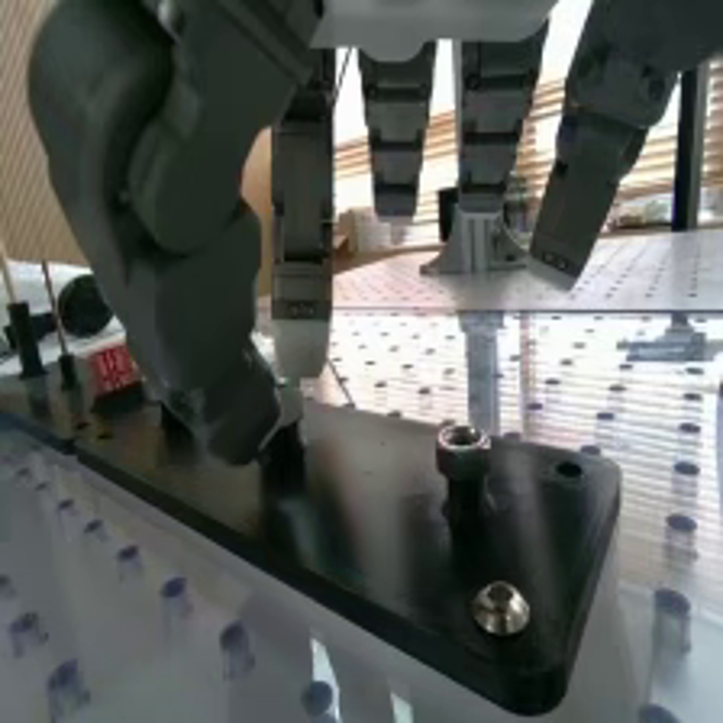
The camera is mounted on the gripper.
camera to the larger nut at pixel (x=466, y=459) distance pls
10.4 centimetres

camera to the black plate at pixel (x=340, y=524) distance pls
11.3 centimetres

camera to the point at (x=518, y=527) distance pls
10.3 centimetres

camera to the point at (x=421, y=488) distance pls
12.2 centimetres

camera to the point at (x=101, y=605) distance pls
11.3 centimetres

camera to the point at (x=17, y=537) distance pls
14.9 centimetres

Depth of the point at (x=385, y=234) from the viewer?
307.9 centimetres

